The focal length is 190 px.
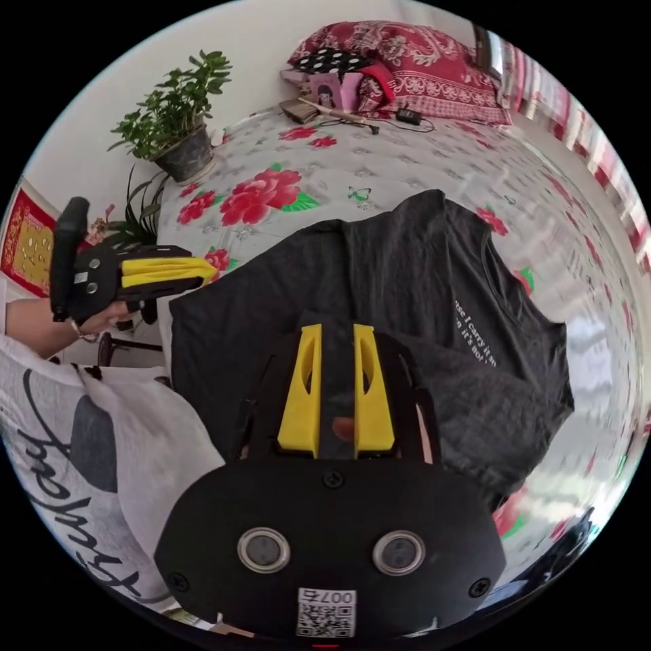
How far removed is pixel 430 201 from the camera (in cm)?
28.6

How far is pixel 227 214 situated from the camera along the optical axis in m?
0.37

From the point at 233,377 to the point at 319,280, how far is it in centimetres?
19.5

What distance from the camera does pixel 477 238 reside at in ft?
0.89

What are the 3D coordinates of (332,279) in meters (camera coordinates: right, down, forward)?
(0.009, -0.082, 0.279)

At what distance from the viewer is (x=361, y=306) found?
0.26 m

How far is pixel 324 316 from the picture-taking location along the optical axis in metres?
0.27

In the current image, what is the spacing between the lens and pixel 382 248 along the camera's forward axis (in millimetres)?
275

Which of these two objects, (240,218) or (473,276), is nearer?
(473,276)

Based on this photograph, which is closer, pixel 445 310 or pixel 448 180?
pixel 445 310

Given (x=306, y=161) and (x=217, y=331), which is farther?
(x=306, y=161)

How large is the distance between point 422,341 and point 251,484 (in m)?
0.25

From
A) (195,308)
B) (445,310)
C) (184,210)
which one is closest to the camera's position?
(445,310)

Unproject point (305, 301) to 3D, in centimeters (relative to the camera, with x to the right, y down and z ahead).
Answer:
(-3.2, -4.7, 27.7)

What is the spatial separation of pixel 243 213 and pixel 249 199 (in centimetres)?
5.1

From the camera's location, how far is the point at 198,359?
0.27m

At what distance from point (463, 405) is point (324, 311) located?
0.24 m

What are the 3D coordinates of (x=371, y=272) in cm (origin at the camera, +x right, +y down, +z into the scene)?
(6.7, -8.9, 26.8)

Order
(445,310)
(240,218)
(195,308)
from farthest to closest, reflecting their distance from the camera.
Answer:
(240,218) > (195,308) > (445,310)

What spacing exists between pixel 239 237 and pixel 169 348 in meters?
0.26

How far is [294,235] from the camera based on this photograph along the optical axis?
12.07 inches

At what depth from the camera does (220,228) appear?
35.7 cm

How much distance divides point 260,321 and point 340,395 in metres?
0.16
